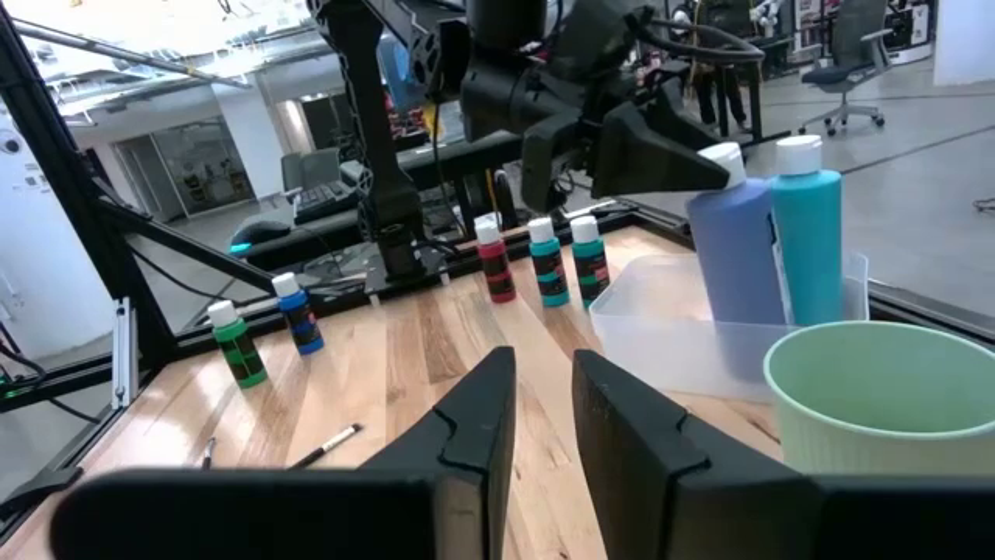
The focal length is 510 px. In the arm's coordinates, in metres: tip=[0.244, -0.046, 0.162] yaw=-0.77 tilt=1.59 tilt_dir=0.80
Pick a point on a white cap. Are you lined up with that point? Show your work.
White cap: pixel (799, 148)
Spot straight below the gripper: below the picture
Offset right in the picture ≈ 0.180 m
Offset up in the picture ≈ 0.229 m
Picture right, in the arm's axes = (cos(yaw), sin(yaw)) = (cos(-0.77), sin(-0.77)) = (0.718, -0.696)
Picture up, in the arm's axes = (-sin(yaw), cos(yaw)) = (0.696, 0.718)
Move = offset right × picture right + offset up × picture up = 0.180 × (0.718, -0.696) + 0.229 × (0.696, 0.718) = (0.289, 0.039) m
Target = tip + move = (0.244, -0.046) + (0.289, 0.039) = (0.533, -0.007) m
Length of the move = √(0.289² + 0.039²) = 0.292 m
Lined up (within 0.02 m)? 0.292 ≥ 0.02, so no
